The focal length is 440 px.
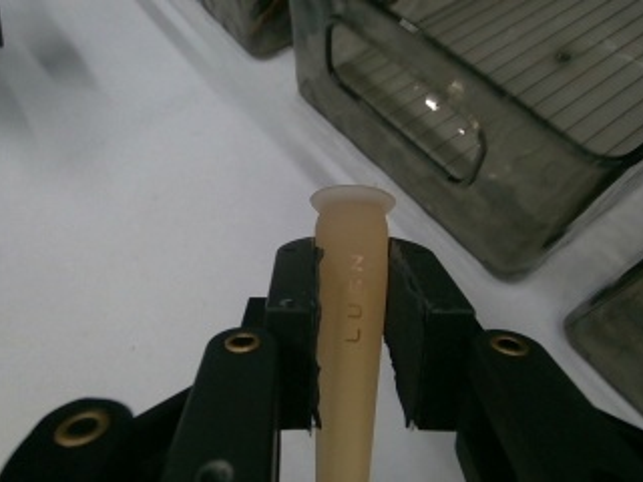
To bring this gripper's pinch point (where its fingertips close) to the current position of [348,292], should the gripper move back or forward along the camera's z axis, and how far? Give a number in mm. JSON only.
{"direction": "back", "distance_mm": 26}

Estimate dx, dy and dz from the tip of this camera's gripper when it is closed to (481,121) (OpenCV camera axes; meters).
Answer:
(0.044, -0.044, 0.024)

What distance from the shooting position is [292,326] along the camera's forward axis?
0.070 m

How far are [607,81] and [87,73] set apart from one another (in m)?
0.292

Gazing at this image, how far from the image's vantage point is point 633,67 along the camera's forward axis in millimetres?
237

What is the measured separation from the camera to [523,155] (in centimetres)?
13.0

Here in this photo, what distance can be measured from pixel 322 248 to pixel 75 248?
0.154 m

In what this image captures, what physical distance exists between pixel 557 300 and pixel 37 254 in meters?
0.224

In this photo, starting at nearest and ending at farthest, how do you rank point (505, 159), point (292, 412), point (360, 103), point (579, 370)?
point (292, 412) < point (505, 159) < point (579, 370) < point (360, 103)

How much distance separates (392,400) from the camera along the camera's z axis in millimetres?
157

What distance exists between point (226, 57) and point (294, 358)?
0.758 feet

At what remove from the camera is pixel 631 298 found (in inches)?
5.04

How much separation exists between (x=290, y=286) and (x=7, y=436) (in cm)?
15.0

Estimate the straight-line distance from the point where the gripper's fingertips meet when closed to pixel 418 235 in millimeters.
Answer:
86

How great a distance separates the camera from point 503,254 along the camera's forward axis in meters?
0.167

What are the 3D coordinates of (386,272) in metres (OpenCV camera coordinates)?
(0.013, 0.006, 0.090)

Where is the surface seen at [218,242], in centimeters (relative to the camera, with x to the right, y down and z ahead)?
(-4.6, 0.0, 19.3)

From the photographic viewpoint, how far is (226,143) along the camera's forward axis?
22.2 cm

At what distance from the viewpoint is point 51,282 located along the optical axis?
0.187 meters

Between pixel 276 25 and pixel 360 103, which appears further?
pixel 276 25

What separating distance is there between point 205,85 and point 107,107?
5.6cm

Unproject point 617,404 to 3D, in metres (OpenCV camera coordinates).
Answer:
(0.103, 0.057, 0.154)

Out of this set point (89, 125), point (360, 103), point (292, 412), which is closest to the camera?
point (292, 412)

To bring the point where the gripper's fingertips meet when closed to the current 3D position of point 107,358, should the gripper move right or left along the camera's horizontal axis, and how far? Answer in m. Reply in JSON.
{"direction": "left", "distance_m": 0.090}

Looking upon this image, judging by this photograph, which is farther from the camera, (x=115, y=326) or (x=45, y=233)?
(x=45, y=233)

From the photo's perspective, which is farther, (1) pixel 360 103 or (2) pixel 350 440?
(1) pixel 360 103

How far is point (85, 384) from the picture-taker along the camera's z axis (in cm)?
16.4
